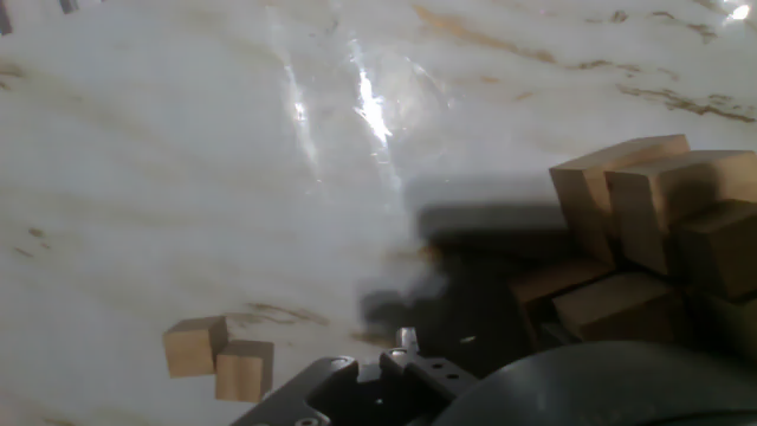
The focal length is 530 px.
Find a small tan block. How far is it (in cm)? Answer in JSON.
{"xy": [195, 339], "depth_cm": 32.4}
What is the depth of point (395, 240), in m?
0.346
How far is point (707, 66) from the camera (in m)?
0.337
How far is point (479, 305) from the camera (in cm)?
35.1
